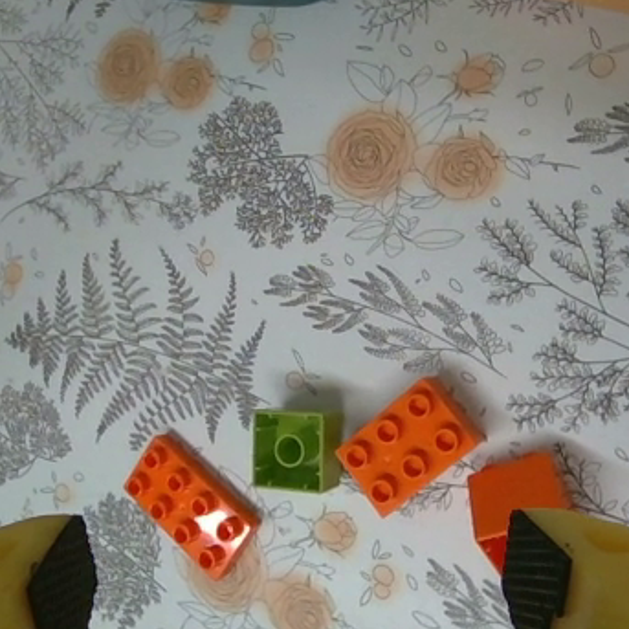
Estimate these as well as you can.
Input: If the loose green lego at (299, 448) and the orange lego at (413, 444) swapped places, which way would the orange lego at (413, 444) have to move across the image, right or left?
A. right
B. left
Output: B
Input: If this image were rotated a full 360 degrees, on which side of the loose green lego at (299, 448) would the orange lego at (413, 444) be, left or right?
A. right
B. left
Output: A
